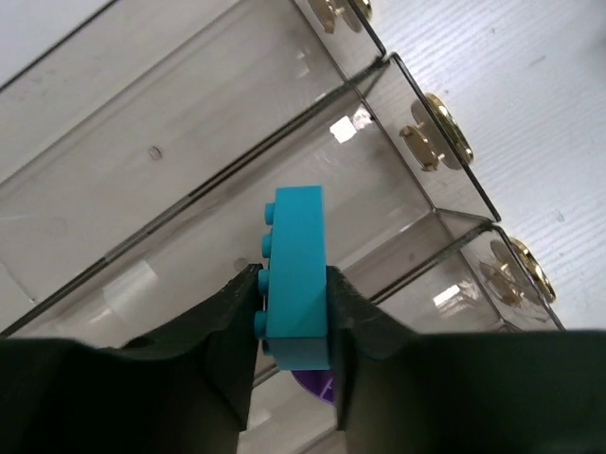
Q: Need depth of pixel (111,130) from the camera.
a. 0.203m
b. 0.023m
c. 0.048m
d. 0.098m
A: a. 0.203m
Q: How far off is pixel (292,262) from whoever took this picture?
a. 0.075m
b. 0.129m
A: b. 0.129m
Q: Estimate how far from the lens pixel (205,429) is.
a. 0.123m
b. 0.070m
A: b. 0.070m
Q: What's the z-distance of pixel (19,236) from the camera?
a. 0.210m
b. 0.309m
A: a. 0.210m
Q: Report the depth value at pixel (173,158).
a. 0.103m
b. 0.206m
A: b. 0.206m
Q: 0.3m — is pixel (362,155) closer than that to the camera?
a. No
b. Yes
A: b. Yes
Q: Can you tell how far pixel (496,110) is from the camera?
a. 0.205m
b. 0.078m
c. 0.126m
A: a. 0.205m
